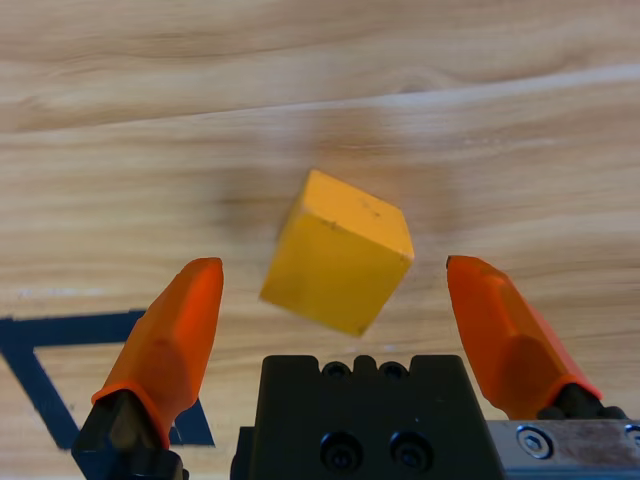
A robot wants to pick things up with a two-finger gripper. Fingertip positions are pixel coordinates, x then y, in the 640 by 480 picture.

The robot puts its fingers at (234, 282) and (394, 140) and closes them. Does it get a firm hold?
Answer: Yes

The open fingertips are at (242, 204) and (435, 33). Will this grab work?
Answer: No

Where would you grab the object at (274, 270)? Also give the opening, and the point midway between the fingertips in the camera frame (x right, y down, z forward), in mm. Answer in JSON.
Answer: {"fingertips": [[228, 194], [446, 261]], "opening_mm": 89, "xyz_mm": [8, -8, 152]}

